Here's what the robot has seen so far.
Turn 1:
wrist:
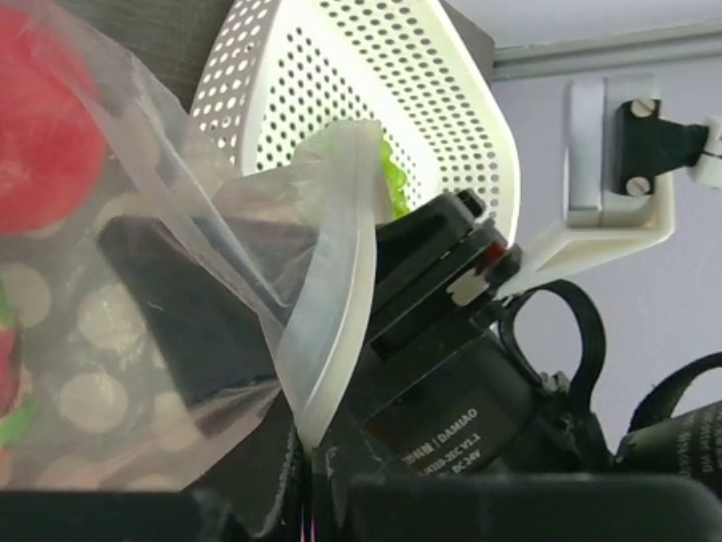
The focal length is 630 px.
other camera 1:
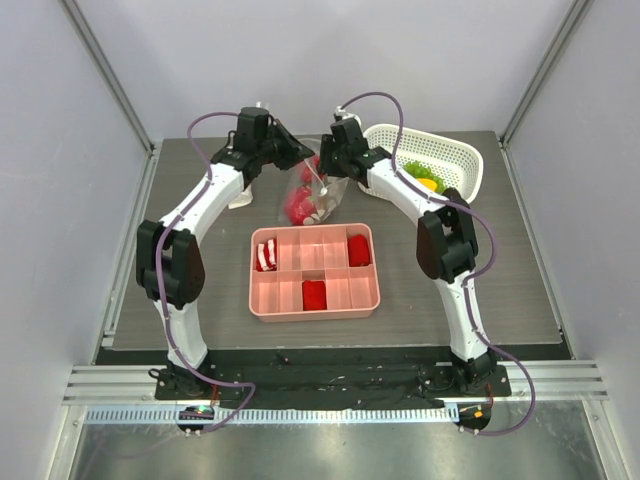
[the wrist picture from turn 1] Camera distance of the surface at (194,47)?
15.3 inches

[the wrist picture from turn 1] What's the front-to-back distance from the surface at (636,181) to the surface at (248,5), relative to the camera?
8.3 inches

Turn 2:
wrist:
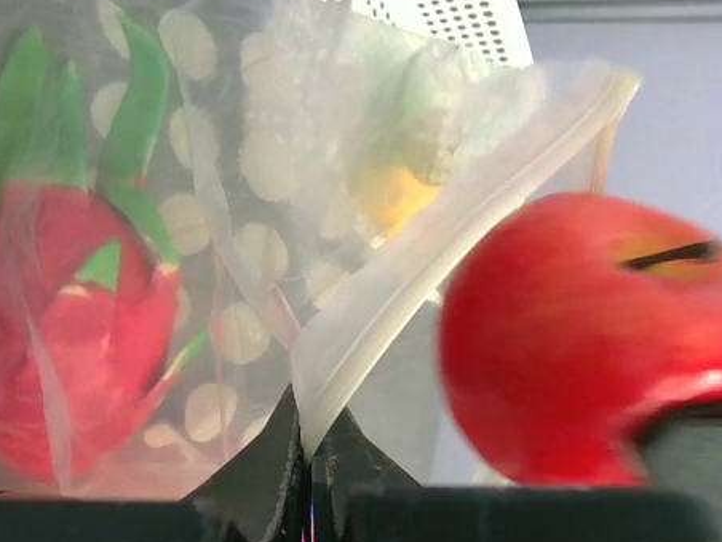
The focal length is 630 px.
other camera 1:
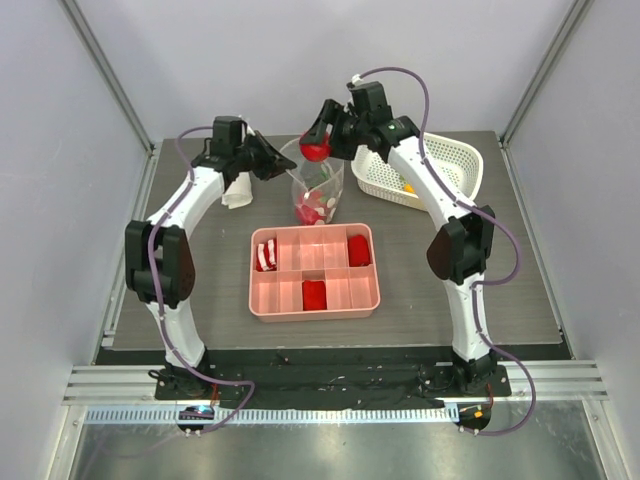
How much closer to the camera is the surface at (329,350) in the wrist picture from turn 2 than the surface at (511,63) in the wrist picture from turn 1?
25.5 inches

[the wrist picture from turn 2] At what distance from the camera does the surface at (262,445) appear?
3.9 inches

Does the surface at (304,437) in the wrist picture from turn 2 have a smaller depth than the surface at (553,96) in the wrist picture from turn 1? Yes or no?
Yes

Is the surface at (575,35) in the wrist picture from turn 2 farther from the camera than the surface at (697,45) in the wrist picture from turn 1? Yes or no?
Yes

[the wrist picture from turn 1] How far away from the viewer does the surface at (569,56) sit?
29.1 inches

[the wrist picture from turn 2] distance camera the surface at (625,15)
28.9 inches

